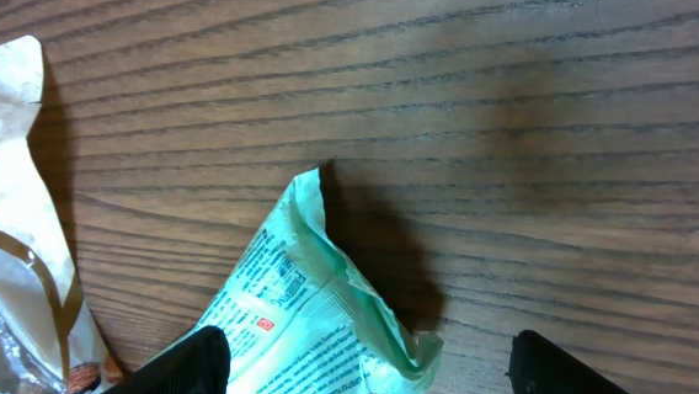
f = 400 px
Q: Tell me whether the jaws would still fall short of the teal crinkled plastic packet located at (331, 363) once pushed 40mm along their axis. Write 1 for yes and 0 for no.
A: 0
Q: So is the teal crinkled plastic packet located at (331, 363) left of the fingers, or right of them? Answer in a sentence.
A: Relative to the end effector, the teal crinkled plastic packet located at (331, 363) falls on the left.
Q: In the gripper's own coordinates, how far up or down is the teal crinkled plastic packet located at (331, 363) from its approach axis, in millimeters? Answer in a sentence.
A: In the gripper's frame, the teal crinkled plastic packet located at (331, 363) sits relative to its pointing line, up or down, at 26mm down.
